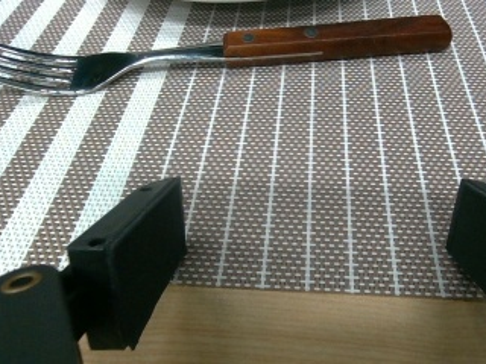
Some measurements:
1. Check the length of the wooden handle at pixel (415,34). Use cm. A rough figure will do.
10 cm
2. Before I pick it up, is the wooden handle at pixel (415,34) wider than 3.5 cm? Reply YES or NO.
NO
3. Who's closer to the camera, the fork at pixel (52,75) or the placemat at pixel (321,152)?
the placemat
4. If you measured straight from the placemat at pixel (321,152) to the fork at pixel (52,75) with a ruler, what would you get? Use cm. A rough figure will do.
12 cm
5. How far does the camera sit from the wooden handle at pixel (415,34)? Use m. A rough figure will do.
0.14 m
